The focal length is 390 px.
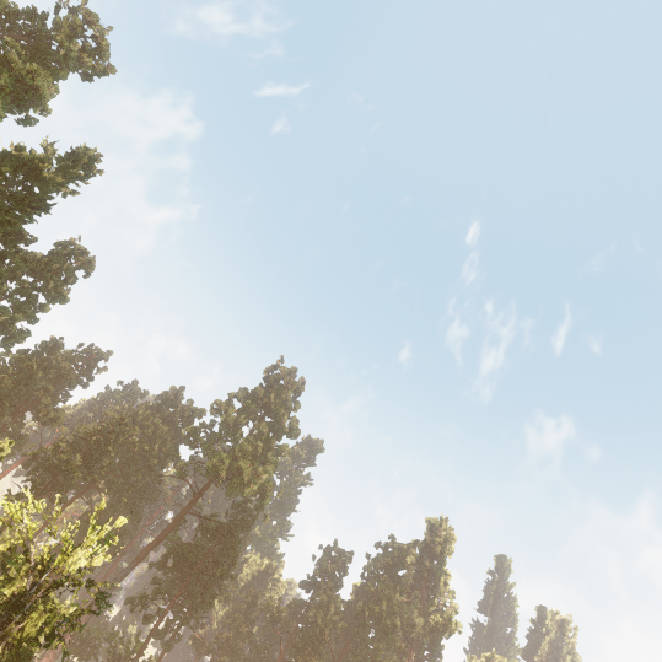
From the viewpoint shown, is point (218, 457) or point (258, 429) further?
point (258, 429)

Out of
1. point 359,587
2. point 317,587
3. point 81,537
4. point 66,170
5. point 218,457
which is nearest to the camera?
point 66,170

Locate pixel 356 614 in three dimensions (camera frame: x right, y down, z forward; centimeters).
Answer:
(436, 4744, 6427)

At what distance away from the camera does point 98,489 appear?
59799 millimetres

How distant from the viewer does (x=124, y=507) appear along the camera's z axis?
60826 mm

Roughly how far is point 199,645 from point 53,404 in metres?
43.8

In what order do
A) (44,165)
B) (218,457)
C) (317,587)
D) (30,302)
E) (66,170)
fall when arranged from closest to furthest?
1. (44,165)
2. (66,170)
3. (30,302)
4. (218,457)
5. (317,587)

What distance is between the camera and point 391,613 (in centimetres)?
7167

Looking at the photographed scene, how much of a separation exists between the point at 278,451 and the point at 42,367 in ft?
121

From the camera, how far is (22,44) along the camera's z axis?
1682 inches

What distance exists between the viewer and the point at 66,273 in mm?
48768

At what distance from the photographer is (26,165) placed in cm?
3827

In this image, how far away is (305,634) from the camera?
61.6 meters

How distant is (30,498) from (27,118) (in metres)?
33.4

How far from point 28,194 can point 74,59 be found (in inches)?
692

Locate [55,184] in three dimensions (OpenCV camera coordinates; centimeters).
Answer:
(-2699, -1423, 3939)

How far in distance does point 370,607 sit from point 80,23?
88129 mm

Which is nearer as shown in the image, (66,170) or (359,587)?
(66,170)

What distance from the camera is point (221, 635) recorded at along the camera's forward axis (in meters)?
59.8

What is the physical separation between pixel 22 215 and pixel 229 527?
49.3m

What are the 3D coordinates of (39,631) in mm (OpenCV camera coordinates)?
(-18614, 19355, 25008)

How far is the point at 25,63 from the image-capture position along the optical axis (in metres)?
39.3

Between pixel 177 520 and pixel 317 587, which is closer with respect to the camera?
pixel 177 520
